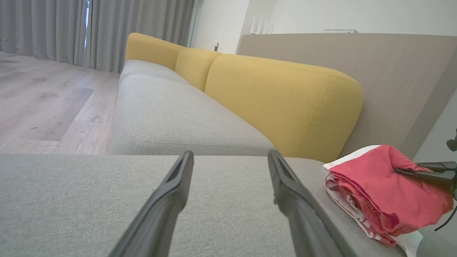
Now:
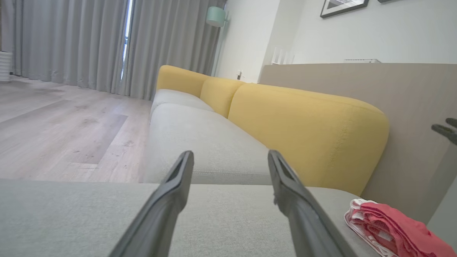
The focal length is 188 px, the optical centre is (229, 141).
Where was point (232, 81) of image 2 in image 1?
[209, 52]
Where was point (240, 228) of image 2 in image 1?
[210, 197]
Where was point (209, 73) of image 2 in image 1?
[184, 43]
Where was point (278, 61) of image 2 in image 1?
[257, 31]
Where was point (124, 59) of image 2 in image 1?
[87, 26]
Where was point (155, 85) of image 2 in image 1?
[123, 56]
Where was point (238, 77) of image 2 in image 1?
[215, 48]
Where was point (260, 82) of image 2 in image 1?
[238, 53]
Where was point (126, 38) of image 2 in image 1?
[88, 0]
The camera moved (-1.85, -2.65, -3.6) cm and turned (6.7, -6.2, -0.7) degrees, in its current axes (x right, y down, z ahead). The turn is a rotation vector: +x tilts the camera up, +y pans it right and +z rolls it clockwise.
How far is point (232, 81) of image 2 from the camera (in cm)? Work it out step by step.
Same point in image 1: (209, 52)
Lens distortion: small
With the camera's turn undone = (209, 52) rotated by (-6.7, 6.2, 0.7) degrees = (231, 78)
Disparity in y = 78 − 81 = -3 px, too small to triangulate
Depth by eye ≈ 182.5 cm
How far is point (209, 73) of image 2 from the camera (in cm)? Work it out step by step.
Same point in image 1: (184, 43)
Lens distortion: small
With the camera's turn undone = (184, 43) rotated by (-6.7, 6.2, 0.7) degrees = (208, 71)
Disparity in y = 71 − 73 = -2 px, too small to triangulate
Depth by eye ≈ 355.4 cm
